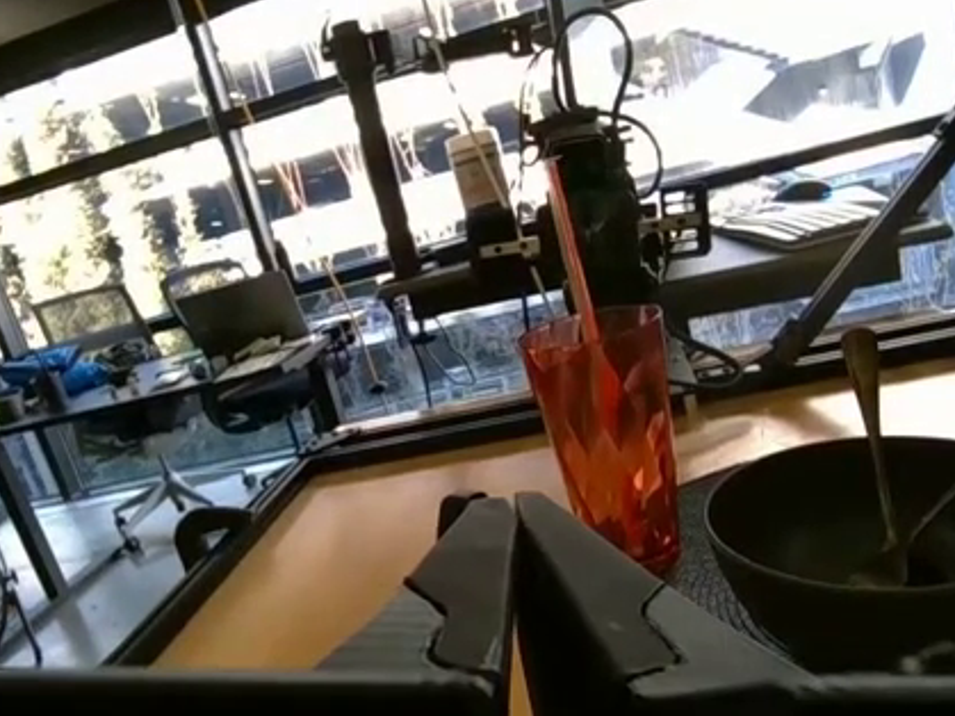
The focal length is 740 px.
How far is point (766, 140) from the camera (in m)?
3.056
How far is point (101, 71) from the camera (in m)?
3.352
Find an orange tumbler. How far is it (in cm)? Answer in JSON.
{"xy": [600, 379], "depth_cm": 43.9}
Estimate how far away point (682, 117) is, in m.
3.084
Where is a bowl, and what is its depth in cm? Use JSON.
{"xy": [792, 511], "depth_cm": 40.8}
